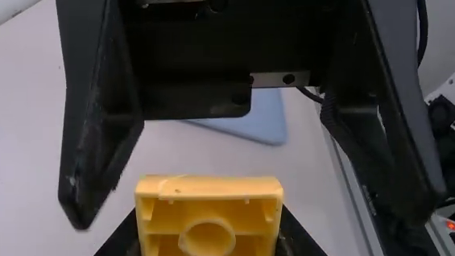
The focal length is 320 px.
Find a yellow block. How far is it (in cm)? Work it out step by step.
Location: (209, 187)
Edge pixels: (138, 235), (278, 235)
Apparent size = 278 − 138 = 140 px
Real size ≈ 3.2 cm
Distance from the camera = focal length × real size / apparent size = 320 × 3.2 / 140 = 7.3 cm
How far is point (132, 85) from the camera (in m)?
0.124
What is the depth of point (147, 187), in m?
0.067
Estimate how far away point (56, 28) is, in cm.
65.9
